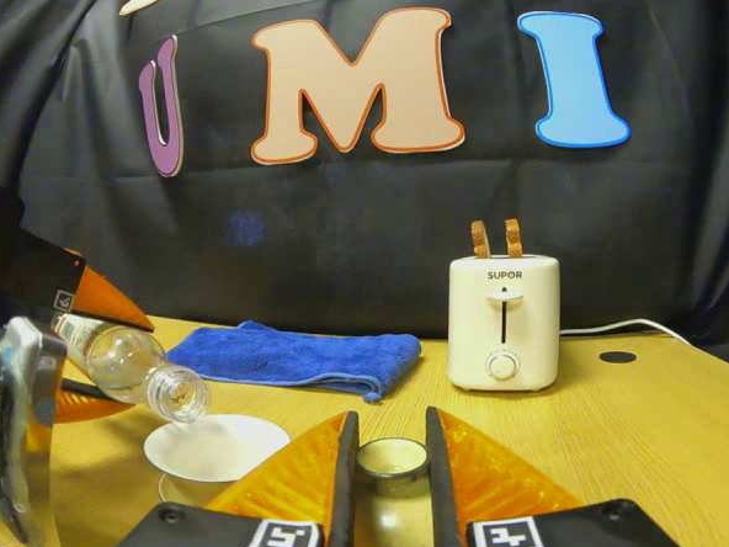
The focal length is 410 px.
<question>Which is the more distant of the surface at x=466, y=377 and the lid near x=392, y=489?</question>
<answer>It would be the surface at x=466, y=377.</answer>
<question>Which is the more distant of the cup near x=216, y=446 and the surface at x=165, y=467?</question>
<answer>It would be the cup near x=216, y=446.</answer>
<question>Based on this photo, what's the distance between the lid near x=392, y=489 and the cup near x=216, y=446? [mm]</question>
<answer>Looks like 154 millimeters.</answer>
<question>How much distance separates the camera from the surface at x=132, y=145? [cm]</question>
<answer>Estimated at 83.7 centimeters.</answer>
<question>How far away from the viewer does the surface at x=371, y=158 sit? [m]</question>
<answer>The depth is 0.679 meters.</answer>
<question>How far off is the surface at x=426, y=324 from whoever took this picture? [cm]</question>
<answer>71.8 centimeters or so.</answer>
